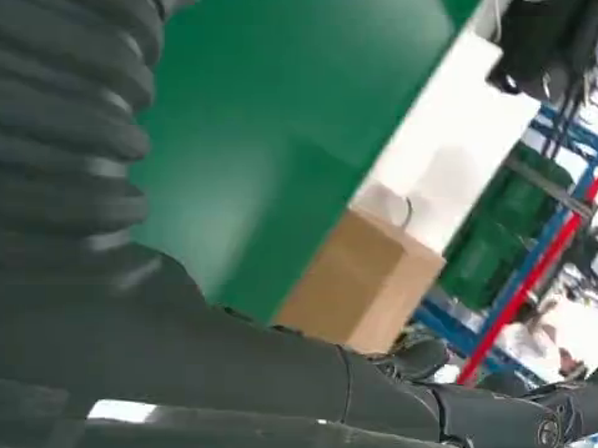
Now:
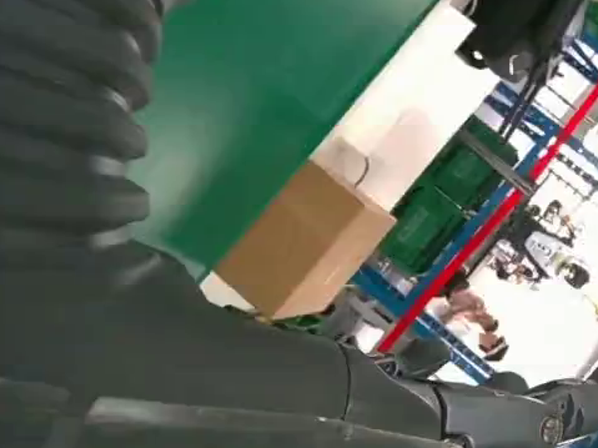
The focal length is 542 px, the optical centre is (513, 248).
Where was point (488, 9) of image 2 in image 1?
[513, 34]
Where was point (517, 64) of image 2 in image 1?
[552, 84]
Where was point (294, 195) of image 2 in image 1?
[337, 244]
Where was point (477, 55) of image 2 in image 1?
[509, 81]
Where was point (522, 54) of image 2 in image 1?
[555, 73]
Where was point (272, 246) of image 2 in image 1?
[321, 298]
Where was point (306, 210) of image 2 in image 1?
[350, 258]
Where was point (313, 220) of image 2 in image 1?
[358, 267]
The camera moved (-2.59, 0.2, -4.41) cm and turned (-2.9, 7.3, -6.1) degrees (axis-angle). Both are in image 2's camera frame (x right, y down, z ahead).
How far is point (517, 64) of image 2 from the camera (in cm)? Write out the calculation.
Match in image 1: (552, 84)
Lens distortion: small
Without the rotation = (552, 84) rotated by (2.9, -7.3, 6.1) degrees = (502, 56)
Parallax in x = 502 - 517 = -15 px
Pixels from centre = 502 - 513 = -11 px
Depth = (focal length * move right - pixels from centre * move ahead) / parallax = (542 * (-2.59) - (-11) * (-4.41)) / (-15) = (-1403.78 - 48.51) / (-15) = -1452.29 / (-15) = 96.8 cm
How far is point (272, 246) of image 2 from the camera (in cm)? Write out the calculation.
Match in image 1: (321, 298)
Lens distortion: small
Without the rotation = (321, 298) rotated by (2.9, -7.3, 6.1) degrees = (237, 247)
Parallax in x = 237 - 272 = -35 px
Pixels from centre = 237 - 513 = -276 px
Depth = (focal length * move right - pixels from centre * move ahead) / parallax = (542 * (-2.59) - (-276) * (-4.41)) / (-35) = (-1403.78 - 1217.16) / (-35) = -2620.94 / (-35) = 74.9 cm
